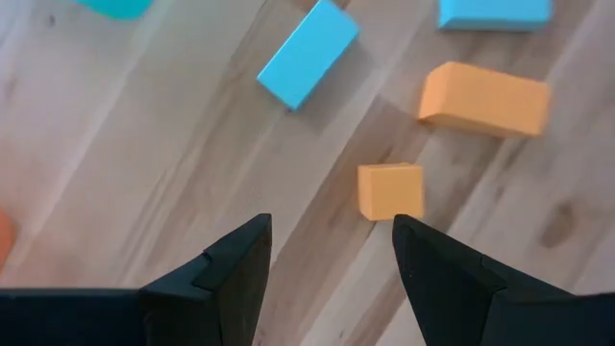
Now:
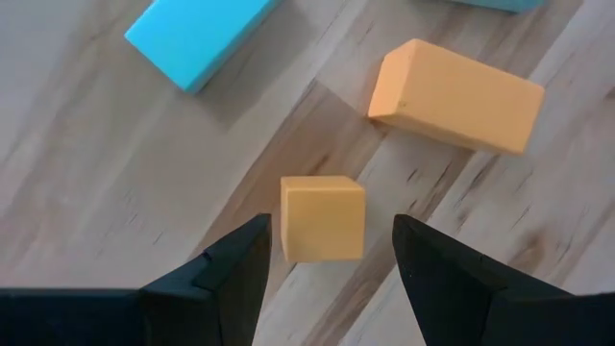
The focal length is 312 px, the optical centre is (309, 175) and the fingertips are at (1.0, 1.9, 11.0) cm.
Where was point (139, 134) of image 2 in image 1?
[261, 142]
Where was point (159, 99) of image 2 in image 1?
[274, 117]
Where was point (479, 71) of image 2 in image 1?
[499, 79]
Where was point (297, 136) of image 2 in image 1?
[368, 136]
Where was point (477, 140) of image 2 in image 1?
[501, 128]
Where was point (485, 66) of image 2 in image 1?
[504, 75]
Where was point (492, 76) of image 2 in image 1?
[508, 81]
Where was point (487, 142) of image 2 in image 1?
[509, 128]
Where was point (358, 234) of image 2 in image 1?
[418, 202]
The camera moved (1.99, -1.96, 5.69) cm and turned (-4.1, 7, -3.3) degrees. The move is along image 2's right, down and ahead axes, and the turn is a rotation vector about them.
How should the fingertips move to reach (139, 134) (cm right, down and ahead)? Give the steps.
Match in image 1: (261, 142)
Lens distortion: small
Without the rotation = (261, 142) rotated by (4.1, -7, 3.3) degrees = (223, 114)
Disparity in x = 223 - 139 = 84 px
Pixels from centre = 223 - 309 = -86 px
Depth = (focal length * move right - pixels from centre * move ahead) / disparity = (312 * 1.99 - (-86) * 5.69) / 84 = (620.88 - (-489.34)) / 84 = 1110.22 / 84 = 13.2 cm
Right of the camera = (x - centre x) * depth / focal length = (139 - 309) * 13.2 / 312 = -7.2 cm
Down from the camera = (y - centre y) * depth / focal length = (134 - 175) * 13.2 / 312 = -1.7 cm
From the fingertips = (right, down, depth) - fingertips = (-7.2, -1.7, 13.2) - (1.0, 1.9, 11.0) = (-8.2, -3.6, 2.2) cm
Between the fingers? no
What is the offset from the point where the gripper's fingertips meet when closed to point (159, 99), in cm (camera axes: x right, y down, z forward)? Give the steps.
Match in image 1: (274, 117)
Lens distortion: small
Without the rotation = (274, 117) rotated by (4.1, -7, 3.3) degrees = (238, 89)
Disparity in x = 238 - 159 = 79 px
Pixels from centre = 238 - 309 = -71 px
Depth = (focal length * move right - pixels from centre * move ahead) / disparity = (312 * 1.99 - (-71) * 5.69) / 79 = (620.88 - (-403.99)) / 79 = 1024.87 / 79 = 13.0 cm
Right of the camera = (x - centre x) * depth / focal length = (159 - 309) * 13.0 / 312 = -6.2 cm
Down from the camera = (y - centre y) * depth / focal length = (99 - 175) * 13.0 / 312 = -3.2 cm
From the fingertips = (right, down, depth) - fingertips = (-6.2, -3.2, 13.0) - (1.0, 1.9, 11.0) = (-7.2, -5.1, 2.0) cm
Between the fingers? no
